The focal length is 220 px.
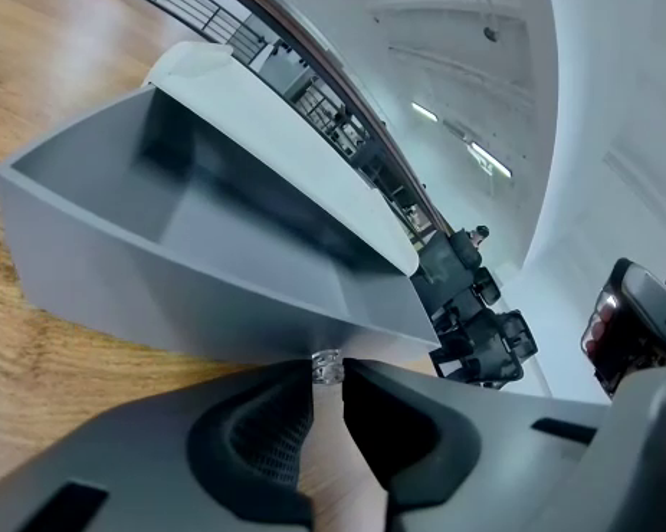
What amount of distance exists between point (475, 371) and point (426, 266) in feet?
2.810

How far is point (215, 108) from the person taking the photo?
8.4cm

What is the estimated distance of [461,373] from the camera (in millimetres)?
1390

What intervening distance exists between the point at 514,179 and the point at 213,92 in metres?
6.303

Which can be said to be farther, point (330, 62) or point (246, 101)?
point (330, 62)

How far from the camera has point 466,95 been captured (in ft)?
12.236

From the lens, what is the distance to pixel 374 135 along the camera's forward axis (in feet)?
3.098

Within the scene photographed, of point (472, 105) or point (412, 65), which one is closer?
point (472, 105)

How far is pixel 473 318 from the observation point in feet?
4.529

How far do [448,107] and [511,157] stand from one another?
7.277ft

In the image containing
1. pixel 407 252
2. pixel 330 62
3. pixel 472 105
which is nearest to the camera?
pixel 407 252

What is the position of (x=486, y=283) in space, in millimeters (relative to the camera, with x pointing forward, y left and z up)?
(1669, -1333, -166)

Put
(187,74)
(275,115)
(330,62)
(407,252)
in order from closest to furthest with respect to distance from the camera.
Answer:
(187,74), (275,115), (407,252), (330,62)

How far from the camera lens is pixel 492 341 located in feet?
4.075

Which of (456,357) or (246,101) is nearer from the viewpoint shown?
(246,101)

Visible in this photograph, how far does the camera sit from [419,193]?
1.376 metres

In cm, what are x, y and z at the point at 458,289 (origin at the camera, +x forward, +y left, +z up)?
(164.0, -102.0, -20.0)

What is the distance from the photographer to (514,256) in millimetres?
4409

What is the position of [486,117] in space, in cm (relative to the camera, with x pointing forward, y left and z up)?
(368.1, -347.9, 329.7)

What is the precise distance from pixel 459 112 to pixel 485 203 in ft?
8.046

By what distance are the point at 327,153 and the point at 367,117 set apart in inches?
34.01

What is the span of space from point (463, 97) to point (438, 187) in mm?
2486

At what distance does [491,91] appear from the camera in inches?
119.52
